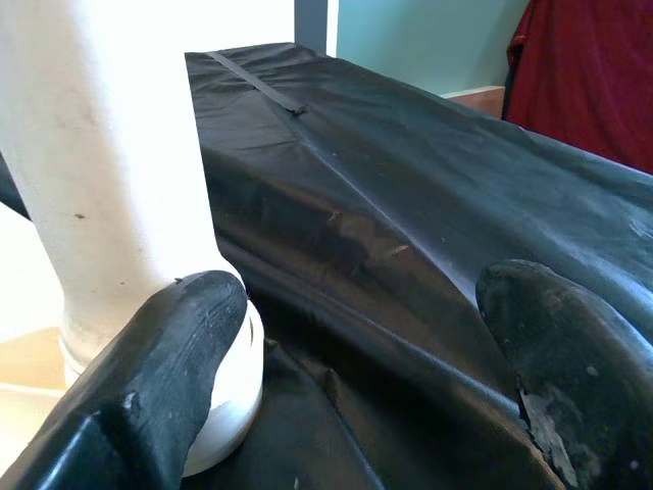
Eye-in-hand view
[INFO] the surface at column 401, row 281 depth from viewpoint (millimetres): 163
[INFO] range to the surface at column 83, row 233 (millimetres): 78
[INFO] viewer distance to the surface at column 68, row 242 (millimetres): 79
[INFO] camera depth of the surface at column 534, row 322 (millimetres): 78
